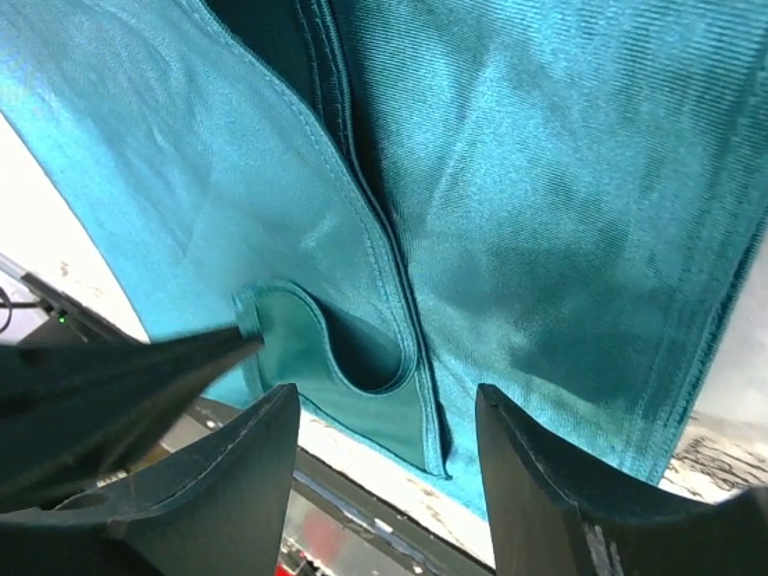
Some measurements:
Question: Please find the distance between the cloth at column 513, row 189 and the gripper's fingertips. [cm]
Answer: 6.6 cm

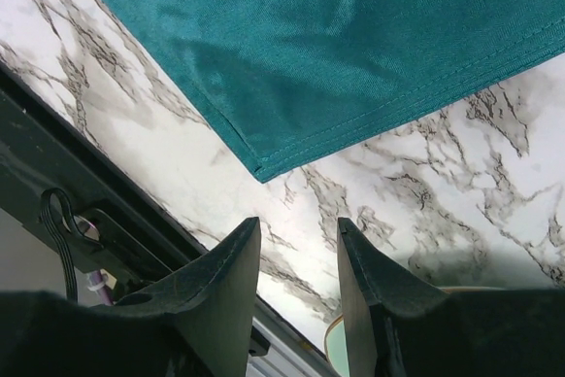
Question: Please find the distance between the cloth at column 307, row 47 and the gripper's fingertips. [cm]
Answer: 7.1 cm

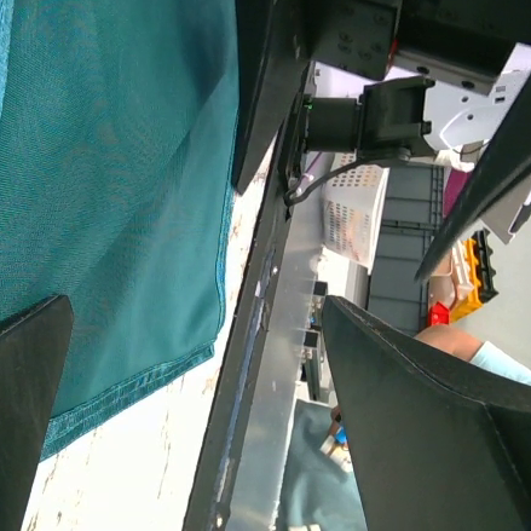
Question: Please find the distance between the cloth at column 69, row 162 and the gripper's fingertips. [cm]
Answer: 5.9 cm

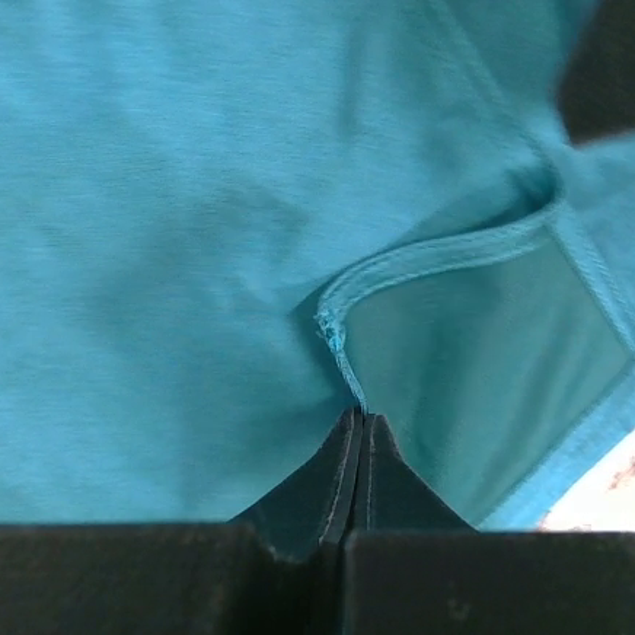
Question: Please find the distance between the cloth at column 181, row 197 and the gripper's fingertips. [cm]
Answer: 7.1 cm

